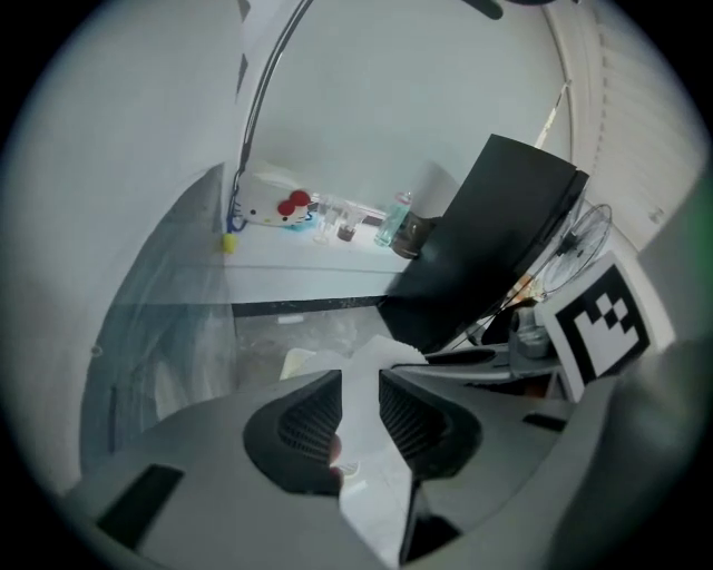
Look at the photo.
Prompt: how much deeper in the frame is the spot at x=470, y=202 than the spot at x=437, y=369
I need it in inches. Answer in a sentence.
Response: Measured from the camera, the spot at x=470, y=202 sits behind the spot at x=437, y=369 by 17.0 inches.

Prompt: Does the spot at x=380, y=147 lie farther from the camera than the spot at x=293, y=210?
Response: Yes

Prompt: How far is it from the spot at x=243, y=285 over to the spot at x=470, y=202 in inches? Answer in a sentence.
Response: Between the spot at x=243, y=285 and the spot at x=470, y=202, the distance is 35.9 inches.

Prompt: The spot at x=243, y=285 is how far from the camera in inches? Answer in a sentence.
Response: Seen from the camera, the spot at x=243, y=285 lies at a depth of 21.0 inches.

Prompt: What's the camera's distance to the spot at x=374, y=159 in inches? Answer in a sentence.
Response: The range from the camera to the spot at x=374, y=159 is 23.4 inches.

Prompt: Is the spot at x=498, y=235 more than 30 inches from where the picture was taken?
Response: No

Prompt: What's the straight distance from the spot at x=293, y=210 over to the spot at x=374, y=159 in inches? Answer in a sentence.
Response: Taking depth into account, the spot at x=293, y=210 and the spot at x=374, y=159 are 16.3 inches apart.

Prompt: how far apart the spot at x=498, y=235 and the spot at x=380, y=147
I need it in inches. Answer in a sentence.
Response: The distance of the spot at x=498, y=235 from the spot at x=380, y=147 is about 22.1 inches.

